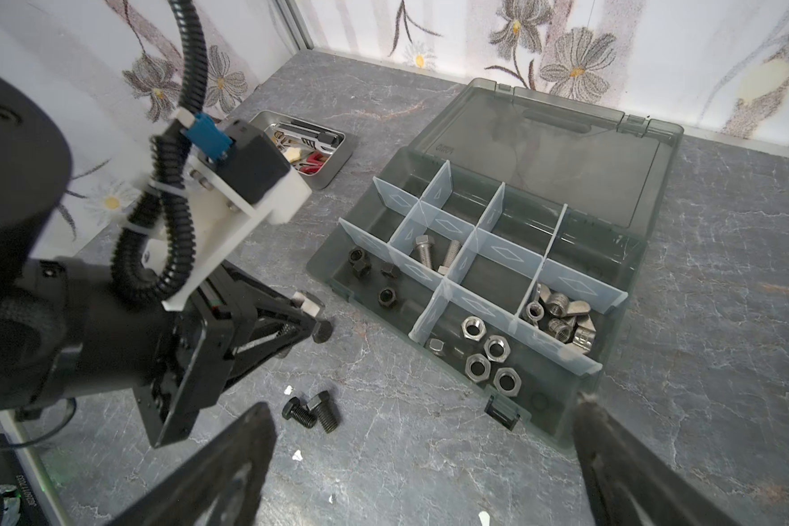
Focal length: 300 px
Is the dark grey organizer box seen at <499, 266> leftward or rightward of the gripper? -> Right.
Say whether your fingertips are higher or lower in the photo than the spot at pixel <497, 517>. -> Higher.
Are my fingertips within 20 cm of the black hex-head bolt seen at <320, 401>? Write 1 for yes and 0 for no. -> 0
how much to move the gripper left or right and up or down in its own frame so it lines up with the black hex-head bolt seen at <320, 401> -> Left 9.7 cm and down 16.8 cm.
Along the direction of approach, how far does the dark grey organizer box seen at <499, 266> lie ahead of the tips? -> 24.3 cm.
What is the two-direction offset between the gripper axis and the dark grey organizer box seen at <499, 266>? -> Right 9.1 cm and down 8.3 cm.
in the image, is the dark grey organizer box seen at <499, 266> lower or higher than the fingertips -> Higher.
